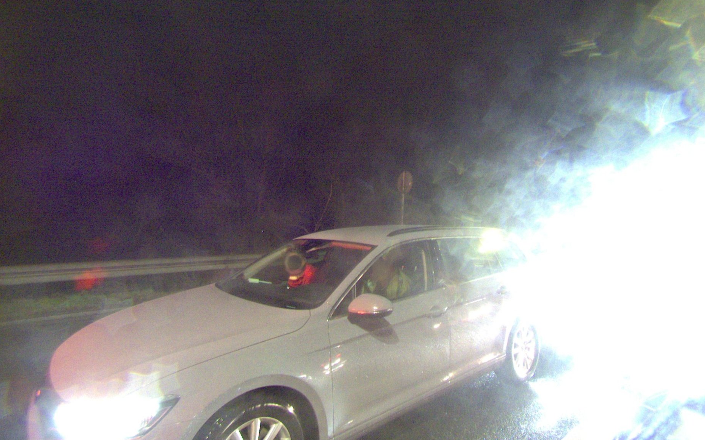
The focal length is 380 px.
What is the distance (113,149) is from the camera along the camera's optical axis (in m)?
13.9

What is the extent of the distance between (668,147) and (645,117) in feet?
27.9

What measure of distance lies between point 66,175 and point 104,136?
77.0 m

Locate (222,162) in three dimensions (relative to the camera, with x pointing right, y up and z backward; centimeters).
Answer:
(-603, 255, -1738)

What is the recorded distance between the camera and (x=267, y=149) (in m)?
16.8

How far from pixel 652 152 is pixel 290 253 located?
138ft

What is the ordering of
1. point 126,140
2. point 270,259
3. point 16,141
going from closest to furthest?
1. point 270,259
2. point 126,140
3. point 16,141

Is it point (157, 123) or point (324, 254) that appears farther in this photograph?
point (157, 123)

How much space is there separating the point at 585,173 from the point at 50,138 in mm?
35980

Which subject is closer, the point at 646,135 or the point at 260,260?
the point at 260,260

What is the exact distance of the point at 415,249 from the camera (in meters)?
3.13

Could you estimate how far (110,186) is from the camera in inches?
470

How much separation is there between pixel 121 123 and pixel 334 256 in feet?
43.5

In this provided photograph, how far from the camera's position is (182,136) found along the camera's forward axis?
1484 centimetres

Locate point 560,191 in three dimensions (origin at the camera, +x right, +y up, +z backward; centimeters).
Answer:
(1682, 218, -3091)

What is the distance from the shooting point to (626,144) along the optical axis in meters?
36.3

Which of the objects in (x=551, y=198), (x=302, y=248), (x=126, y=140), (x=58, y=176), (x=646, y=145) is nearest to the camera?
(x=302, y=248)

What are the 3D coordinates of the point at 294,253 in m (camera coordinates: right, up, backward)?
(-0.52, -0.29, -3.38)

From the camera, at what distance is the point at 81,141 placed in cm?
1283

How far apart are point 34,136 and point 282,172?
14465mm

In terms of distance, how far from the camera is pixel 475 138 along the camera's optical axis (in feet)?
85.4

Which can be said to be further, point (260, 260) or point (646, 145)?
point (646, 145)

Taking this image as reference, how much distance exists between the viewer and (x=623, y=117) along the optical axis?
4398 centimetres
